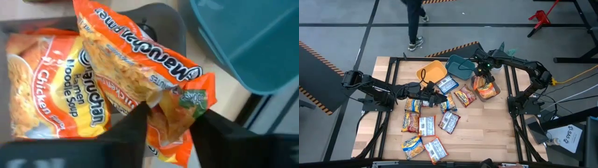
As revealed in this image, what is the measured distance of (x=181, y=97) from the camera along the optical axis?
73 millimetres

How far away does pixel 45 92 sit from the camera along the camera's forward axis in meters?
0.141

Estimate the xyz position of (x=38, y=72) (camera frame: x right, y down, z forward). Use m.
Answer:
(-0.101, -0.011, 0.138)

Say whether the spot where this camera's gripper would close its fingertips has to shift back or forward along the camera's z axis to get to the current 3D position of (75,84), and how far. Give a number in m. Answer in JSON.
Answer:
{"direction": "forward", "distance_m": 0.037}

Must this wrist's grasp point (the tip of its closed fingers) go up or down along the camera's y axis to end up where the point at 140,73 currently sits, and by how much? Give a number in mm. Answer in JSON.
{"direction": "up", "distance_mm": 24}

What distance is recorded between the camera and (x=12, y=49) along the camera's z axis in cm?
13.5

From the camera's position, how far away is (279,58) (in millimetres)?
177

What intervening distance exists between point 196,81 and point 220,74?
0.172 metres

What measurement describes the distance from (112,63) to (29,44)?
0.307 feet

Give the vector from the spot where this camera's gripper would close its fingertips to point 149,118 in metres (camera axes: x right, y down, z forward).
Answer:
(-0.011, 0.003, -0.013)

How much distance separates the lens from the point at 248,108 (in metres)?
0.236

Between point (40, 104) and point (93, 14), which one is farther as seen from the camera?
point (40, 104)

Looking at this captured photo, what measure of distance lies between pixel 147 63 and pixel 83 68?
0.083m

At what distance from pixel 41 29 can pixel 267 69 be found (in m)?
0.247

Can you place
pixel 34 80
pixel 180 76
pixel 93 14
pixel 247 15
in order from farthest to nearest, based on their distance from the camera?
pixel 247 15, pixel 34 80, pixel 93 14, pixel 180 76

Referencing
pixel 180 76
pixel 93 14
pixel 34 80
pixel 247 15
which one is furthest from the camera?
pixel 247 15

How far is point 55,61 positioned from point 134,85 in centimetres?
9.3

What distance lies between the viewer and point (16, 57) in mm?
135

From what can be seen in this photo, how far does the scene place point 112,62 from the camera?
10.1 cm

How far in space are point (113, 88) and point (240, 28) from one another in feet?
0.631

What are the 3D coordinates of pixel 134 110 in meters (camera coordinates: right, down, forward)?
(-0.009, 0.016, 0.089)

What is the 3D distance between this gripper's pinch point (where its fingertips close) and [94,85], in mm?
78

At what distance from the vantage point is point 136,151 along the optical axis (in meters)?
0.067

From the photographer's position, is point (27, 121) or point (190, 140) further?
point (27, 121)

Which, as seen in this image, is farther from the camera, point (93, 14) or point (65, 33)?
point (65, 33)

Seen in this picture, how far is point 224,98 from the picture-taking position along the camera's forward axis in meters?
0.235

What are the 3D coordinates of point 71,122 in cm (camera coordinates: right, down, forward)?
(-8.0, 4.0, 15.5)
